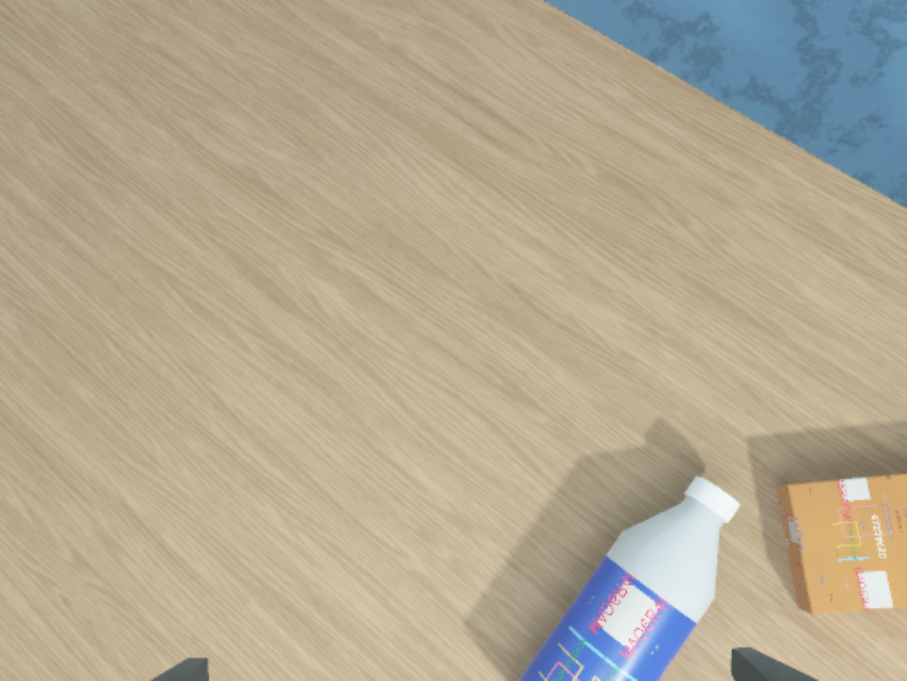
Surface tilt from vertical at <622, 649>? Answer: 84 degrees
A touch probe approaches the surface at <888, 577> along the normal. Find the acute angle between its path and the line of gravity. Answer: 0 degrees
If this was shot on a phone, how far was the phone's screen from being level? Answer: 17 degrees
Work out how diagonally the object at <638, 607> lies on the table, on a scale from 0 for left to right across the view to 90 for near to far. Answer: 53 degrees
